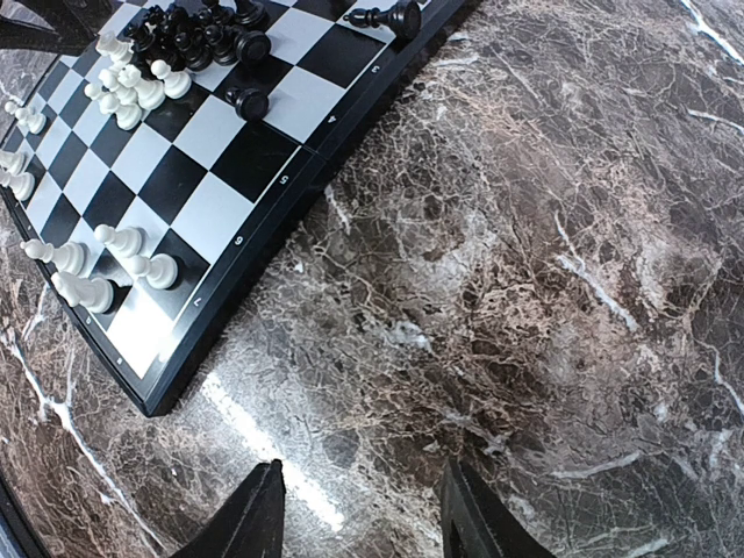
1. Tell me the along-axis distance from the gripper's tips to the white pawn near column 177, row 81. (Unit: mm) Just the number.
139
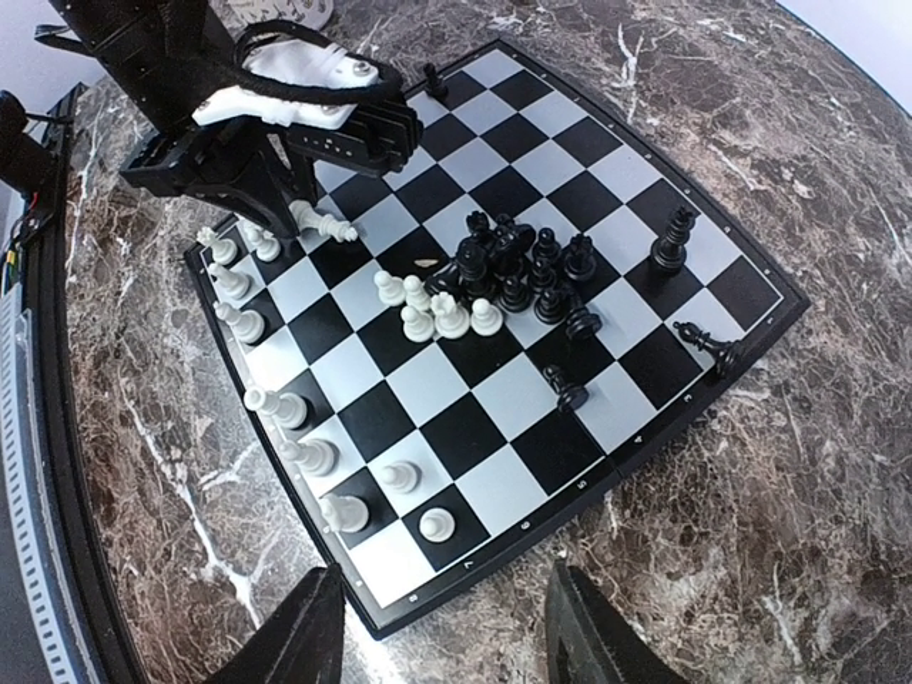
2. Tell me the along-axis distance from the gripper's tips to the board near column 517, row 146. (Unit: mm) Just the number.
238
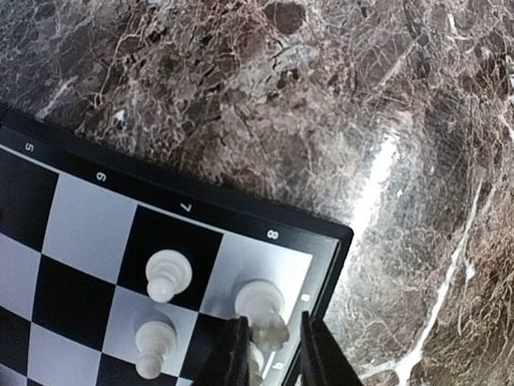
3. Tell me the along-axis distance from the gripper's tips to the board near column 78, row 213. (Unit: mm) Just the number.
27
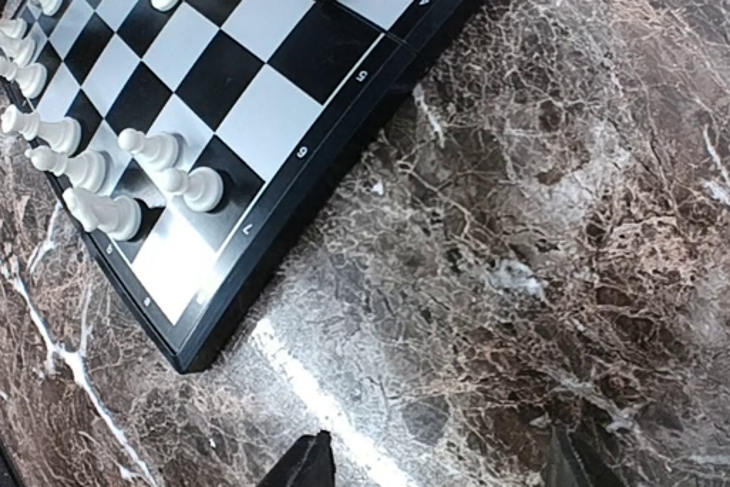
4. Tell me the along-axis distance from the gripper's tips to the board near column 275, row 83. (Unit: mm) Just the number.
103
